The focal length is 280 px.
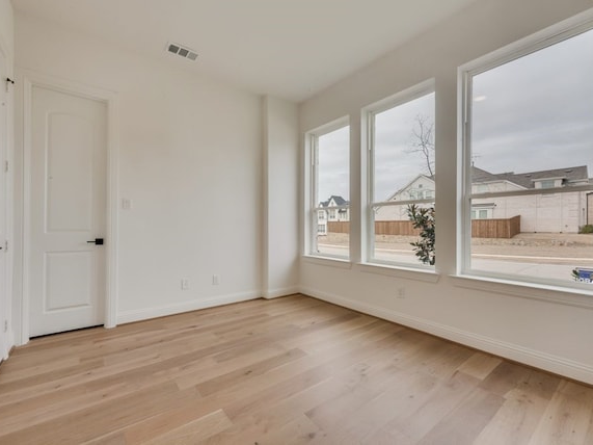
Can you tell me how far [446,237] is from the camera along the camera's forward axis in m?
2.75

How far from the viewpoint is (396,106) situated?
3.35 m

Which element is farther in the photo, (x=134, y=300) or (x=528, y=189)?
(x=134, y=300)

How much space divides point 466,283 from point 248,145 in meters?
3.10

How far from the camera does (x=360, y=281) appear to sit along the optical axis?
3.53 metres

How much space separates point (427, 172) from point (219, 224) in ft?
8.43

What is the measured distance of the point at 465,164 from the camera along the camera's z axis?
271 cm

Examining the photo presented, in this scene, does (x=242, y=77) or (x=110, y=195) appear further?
(x=242, y=77)

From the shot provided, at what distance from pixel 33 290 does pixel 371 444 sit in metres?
3.07

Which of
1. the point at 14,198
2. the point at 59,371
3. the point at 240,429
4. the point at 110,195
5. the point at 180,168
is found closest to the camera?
the point at 240,429

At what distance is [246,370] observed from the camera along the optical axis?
210 centimetres

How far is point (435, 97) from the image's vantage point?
9.27ft

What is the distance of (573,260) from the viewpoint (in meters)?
2.17

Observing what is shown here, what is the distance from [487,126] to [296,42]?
2.02 meters

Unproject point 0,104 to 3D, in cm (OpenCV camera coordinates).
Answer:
(-229, -91, 210)

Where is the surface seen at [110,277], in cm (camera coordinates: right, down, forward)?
(-195, 57, 288)

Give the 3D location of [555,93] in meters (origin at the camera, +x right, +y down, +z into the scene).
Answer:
(1.98, -0.99, 2.25)

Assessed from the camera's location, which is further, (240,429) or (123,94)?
(123,94)

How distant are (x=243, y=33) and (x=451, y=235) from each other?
111 inches

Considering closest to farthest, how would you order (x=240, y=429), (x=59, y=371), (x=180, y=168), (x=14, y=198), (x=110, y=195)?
(x=240, y=429), (x=59, y=371), (x=14, y=198), (x=110, y=195), (x=180, y=168)

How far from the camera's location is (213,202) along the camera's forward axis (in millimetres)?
3687

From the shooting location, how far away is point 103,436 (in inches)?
56.0

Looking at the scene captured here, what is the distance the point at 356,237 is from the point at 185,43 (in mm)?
2906
